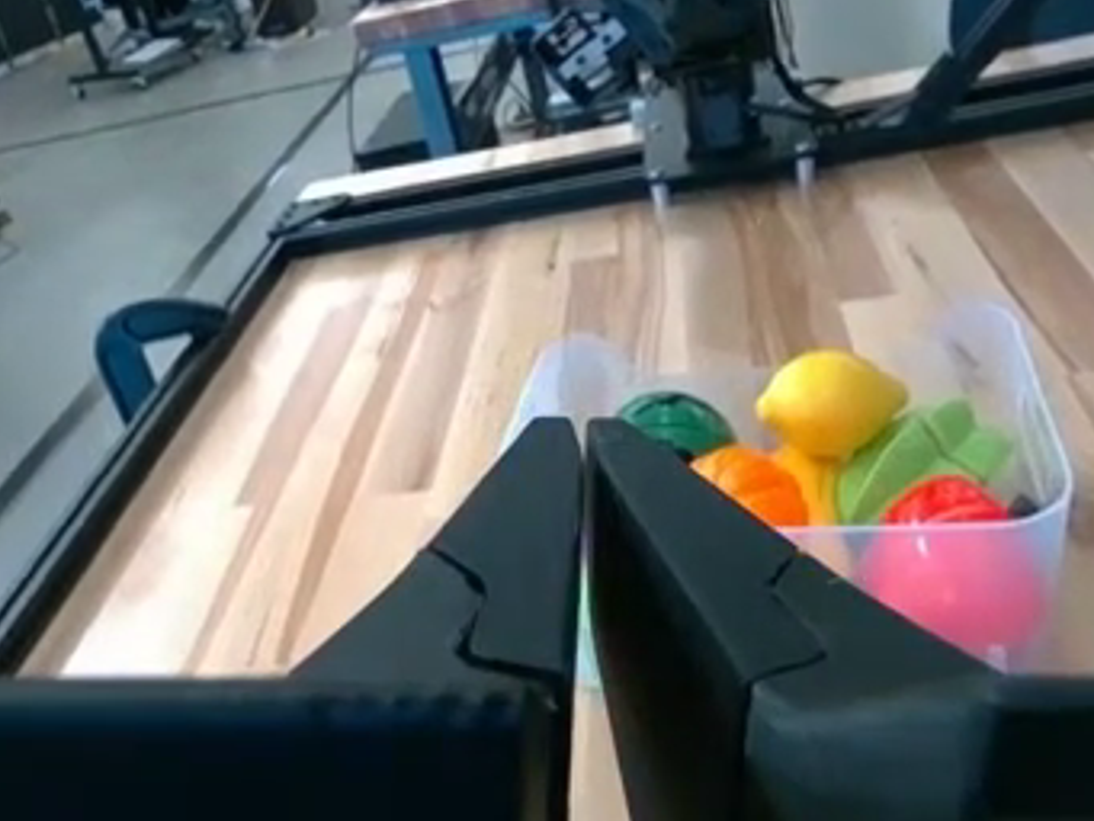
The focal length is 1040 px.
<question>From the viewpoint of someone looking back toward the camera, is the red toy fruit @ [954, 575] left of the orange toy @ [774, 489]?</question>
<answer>yes</answer>
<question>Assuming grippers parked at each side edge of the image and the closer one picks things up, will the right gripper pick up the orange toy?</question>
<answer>yes</answer>
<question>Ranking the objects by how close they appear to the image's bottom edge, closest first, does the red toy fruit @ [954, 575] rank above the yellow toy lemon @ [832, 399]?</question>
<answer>yes</answer>
